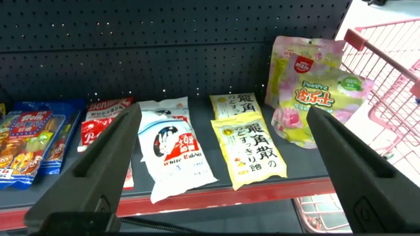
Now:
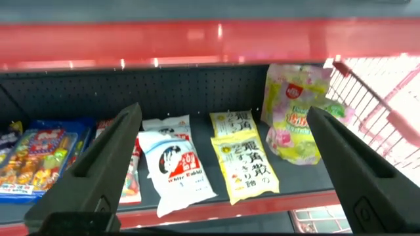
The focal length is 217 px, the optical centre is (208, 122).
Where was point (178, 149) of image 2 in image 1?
[175, 130]
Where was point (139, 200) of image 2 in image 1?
[131, 185]
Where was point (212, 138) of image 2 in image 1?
[212, 120]
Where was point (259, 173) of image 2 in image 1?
[265, 156]
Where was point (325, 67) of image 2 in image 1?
[337, 39]
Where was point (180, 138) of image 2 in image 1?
[177, 119]
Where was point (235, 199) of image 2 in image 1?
[239, 184]
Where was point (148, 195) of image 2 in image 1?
[141, 180]
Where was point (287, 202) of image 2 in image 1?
[295, 189]
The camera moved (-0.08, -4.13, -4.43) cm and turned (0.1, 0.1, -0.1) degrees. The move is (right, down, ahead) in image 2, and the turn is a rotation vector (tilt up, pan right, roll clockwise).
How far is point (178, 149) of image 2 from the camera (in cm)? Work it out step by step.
Same point in image 1: (175, 130)
Lens distortion: small
Without the rotation = (175, 130) rotated by (-0.1, -0.1, 0.1) degrees = (175, 130)
Parallax in y = 130 - 149 = -19 px
Pixels from centre = 130 - 122 = 8 px
Depth = (focal length * move down - pixels from centre * move ahead) / parallax = (217 * (-4.13) - 8 * (-4.43)) / (-19) = (-896.21 - (-35.44)) / (-19) = -860.77 / (-19) = 45.3 cm
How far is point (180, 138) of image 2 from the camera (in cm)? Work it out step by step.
Same point in image 1: (177, 119)
Lens distortion: small
Without the rotation = (177, 119) rotated by (-0.1, -0.1, 0.1) degrees = (177, 119)
Parallax in y = 119 - 138 = -19 px
Pixels from centre = 119 - 122 = -3 px
Depth = (focal length * move down - pixels from centre * move ahead) / parallax = (217 * (-4.13) - (-3) * (-4.43)) / (-19) = (-896.21 - 13.29) / (-19) = -909.5 / (-19) = 47.9 cm
